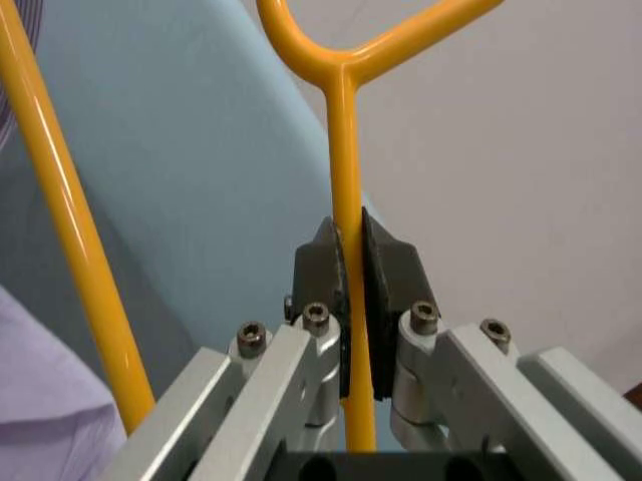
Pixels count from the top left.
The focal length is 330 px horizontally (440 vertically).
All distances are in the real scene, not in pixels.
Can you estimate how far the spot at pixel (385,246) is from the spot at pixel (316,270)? Approx. 2.6 cm.
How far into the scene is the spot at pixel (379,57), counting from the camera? Approx. 12.2 cm.
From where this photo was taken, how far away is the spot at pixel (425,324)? Approx. 8.2 cm.
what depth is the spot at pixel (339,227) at Approx. 12.4 cm.
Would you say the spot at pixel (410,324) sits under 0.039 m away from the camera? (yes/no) No.
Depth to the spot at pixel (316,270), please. Approx. 10.1 cm.
